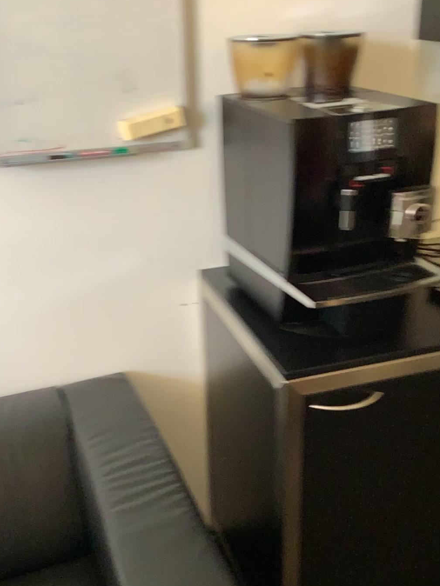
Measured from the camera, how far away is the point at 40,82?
151 centimetres

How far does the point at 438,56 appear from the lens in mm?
1823

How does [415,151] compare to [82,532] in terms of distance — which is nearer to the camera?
[415,151]

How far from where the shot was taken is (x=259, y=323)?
5.12 ft

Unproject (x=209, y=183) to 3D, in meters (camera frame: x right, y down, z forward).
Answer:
(-0.03, -0.28, 1.75)

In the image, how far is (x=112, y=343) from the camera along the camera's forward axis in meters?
1.83

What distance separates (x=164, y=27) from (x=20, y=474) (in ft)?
3.48

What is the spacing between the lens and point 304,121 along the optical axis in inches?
50.3

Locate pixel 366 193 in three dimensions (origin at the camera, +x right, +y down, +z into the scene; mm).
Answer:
(290, -197, 1375)

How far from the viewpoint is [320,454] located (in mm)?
1434

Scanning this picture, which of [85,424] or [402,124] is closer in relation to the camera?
[402,124]

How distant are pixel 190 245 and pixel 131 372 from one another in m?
0.39

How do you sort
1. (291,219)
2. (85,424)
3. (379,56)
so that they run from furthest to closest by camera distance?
(379,56) → (85,424) → (291,219)

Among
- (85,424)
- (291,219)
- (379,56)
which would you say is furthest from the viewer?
(379,56)

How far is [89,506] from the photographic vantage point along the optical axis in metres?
1.48

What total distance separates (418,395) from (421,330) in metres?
0.14

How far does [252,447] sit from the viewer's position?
2081 millimetres

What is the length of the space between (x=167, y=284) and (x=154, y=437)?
15.8 inches

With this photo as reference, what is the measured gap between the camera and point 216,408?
1992 millimetres

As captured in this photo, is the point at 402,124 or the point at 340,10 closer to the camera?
the point at 402,124

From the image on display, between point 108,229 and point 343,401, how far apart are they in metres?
0.71

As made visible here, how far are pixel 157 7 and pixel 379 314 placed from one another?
32.6 inches

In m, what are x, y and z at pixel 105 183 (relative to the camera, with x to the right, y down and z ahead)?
(-0.27, -0.26, 1.66)
